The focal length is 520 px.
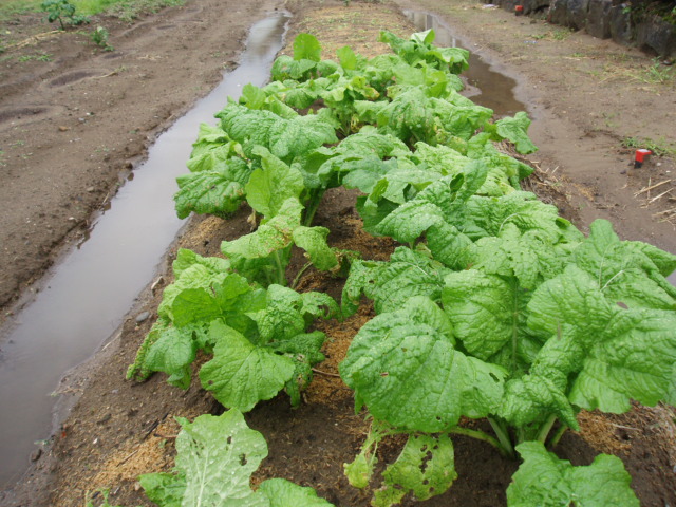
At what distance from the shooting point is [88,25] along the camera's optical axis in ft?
39.6

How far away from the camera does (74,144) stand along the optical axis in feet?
20.4

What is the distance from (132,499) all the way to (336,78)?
4.00m

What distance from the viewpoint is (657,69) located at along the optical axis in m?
8.30

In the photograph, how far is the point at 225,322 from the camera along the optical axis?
2.25 metres

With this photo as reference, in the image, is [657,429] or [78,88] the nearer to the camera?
[657,429]

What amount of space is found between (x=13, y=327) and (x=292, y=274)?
2.15 metres

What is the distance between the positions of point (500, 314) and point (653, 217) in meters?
3.72

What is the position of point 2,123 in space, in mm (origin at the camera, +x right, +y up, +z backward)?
(-4466, 1737, -6891)

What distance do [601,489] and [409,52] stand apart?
16.7ft

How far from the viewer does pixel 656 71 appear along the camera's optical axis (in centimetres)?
817

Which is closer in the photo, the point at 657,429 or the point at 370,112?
the point at 657,429

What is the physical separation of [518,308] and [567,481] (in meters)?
0.61

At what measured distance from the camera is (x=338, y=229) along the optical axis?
141 inches

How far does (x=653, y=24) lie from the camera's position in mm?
8930

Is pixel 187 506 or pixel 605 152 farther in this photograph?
pixel 605 152

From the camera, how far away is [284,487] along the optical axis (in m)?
1.62

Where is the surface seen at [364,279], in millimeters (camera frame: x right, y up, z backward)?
(121, -116, -2320)

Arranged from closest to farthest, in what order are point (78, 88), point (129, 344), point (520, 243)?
point (520, 243), point (129, 344), point (78, 88)

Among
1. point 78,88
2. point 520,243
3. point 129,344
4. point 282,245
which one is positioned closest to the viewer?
point 520,243

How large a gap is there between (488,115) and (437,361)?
2656mm

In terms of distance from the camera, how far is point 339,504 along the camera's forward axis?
1914 mm

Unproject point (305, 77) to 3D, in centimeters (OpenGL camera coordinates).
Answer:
(-37, 200, -588)
